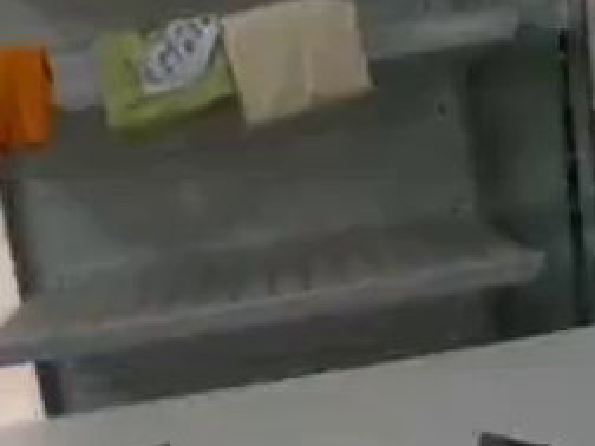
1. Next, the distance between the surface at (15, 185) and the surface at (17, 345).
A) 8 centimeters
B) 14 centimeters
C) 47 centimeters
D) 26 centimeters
C
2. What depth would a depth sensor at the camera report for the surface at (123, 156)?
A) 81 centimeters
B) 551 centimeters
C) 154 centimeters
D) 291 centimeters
C
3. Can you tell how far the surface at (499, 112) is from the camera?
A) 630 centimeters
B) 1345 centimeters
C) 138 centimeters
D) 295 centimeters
C
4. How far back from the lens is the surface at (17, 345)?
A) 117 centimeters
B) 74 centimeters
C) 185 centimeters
A
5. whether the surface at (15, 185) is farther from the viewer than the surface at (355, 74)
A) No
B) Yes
B
